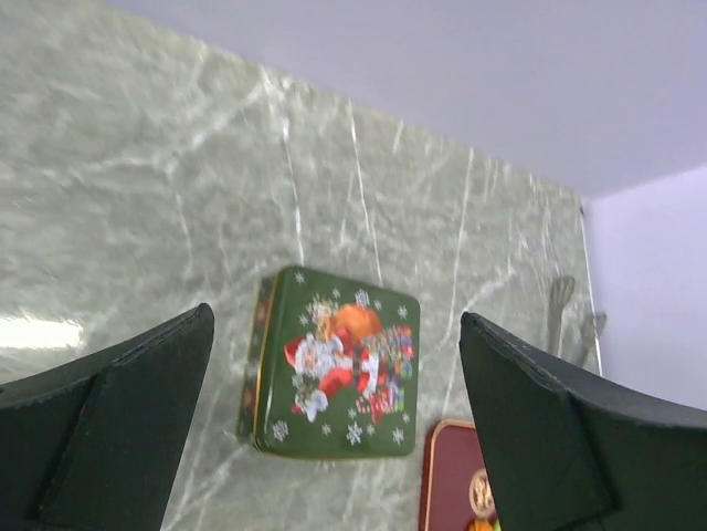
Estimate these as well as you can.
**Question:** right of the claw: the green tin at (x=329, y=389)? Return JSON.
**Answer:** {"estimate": false}

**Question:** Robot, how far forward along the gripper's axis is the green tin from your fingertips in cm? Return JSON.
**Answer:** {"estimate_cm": 8.8}

